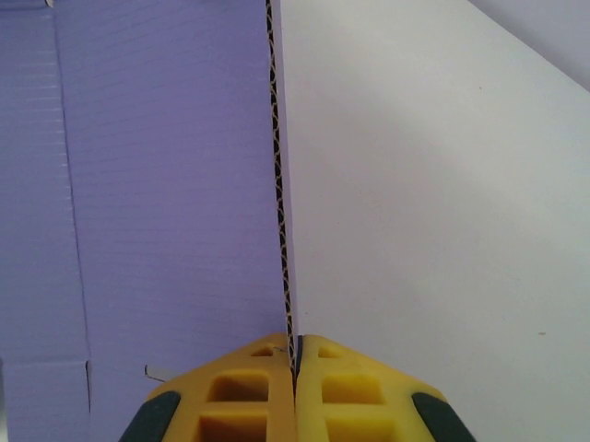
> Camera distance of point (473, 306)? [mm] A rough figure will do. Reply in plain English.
Roughly 241 mm from the viewpoint.
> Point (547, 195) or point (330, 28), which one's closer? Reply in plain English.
It looks like point (547, 195) is nearer.
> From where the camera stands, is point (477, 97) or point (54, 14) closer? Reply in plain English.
Point (54, 14), it seems.
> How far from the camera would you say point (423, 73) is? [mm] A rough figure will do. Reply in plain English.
Approximately 336 mm.
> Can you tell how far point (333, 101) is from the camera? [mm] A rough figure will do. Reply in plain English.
Around 300 mm.
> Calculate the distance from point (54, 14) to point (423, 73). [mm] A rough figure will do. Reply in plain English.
Approximately 298 mm.
